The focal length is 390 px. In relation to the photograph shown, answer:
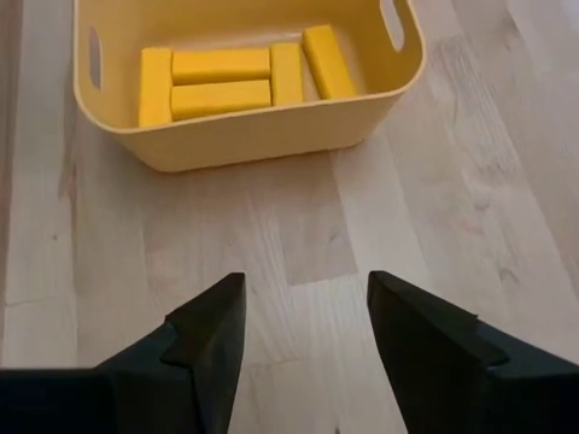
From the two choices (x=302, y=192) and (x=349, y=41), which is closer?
(x=302, y=192)

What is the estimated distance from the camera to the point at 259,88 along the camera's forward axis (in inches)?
11.29

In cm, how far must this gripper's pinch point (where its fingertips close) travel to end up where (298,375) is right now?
14.9

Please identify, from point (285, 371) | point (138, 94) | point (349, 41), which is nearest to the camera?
point (285, 371)

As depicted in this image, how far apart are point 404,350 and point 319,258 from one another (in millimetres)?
179

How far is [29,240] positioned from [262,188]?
165 mm

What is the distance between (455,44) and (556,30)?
0.090m

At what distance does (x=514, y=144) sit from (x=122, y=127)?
0.944 feet

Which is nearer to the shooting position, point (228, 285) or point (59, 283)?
point (228, 285)

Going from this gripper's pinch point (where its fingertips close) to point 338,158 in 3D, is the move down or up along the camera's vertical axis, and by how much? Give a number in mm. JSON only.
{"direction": "up", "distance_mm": 62}

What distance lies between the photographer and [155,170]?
0.918 ft

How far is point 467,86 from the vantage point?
316 mm

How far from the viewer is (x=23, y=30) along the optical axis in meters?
0.318

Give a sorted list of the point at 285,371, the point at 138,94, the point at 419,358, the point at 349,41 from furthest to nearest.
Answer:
the point at 349,41 → the point at 138,94 → the point at 285,371 → the point at 419,358

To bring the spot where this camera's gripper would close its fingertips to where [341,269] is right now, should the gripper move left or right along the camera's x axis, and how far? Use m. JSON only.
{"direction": "right", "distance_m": 0.029}

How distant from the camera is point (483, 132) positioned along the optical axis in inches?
11.88

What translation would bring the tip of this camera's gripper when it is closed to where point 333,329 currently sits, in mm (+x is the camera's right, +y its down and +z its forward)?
(22, 52, 138)

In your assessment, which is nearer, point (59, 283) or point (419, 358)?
point (419, 358)

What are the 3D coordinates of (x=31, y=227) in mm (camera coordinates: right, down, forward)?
(-180, 7, 262)

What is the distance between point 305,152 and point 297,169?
0.050ft

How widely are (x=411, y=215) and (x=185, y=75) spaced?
0.642 feet

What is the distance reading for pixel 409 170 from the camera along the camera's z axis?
0.288 m

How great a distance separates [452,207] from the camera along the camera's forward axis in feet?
0.917

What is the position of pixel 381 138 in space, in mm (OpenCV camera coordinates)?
(69, -59, 297)

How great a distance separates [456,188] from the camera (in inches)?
11.21

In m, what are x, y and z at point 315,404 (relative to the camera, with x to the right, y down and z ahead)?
(0.015, 0.112, 0.232)

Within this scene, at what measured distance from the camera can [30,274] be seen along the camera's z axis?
25.1 cm
